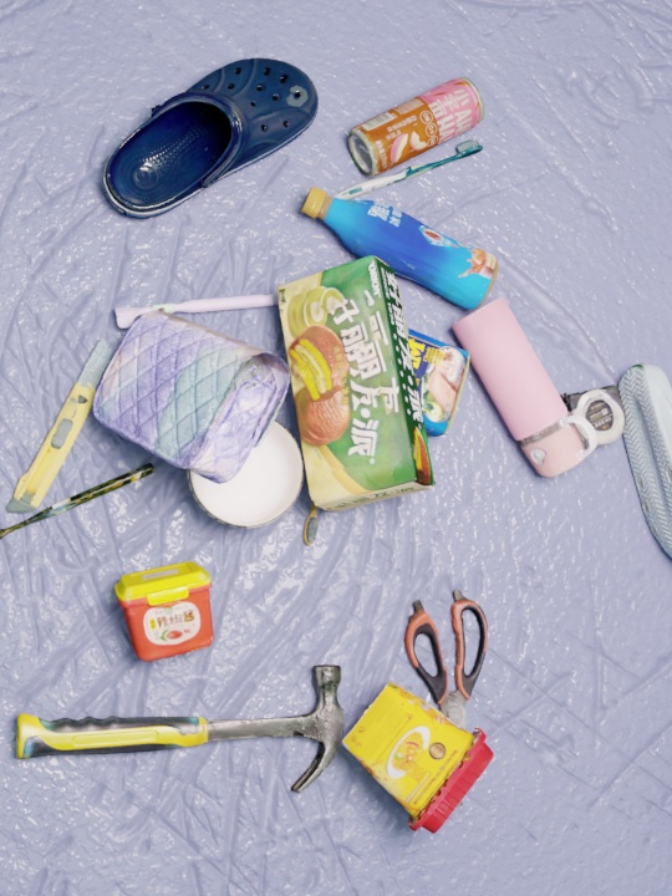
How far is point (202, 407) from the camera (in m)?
1.06
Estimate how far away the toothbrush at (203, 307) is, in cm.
119.3
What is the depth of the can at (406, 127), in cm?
124.9
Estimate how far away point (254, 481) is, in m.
1.12
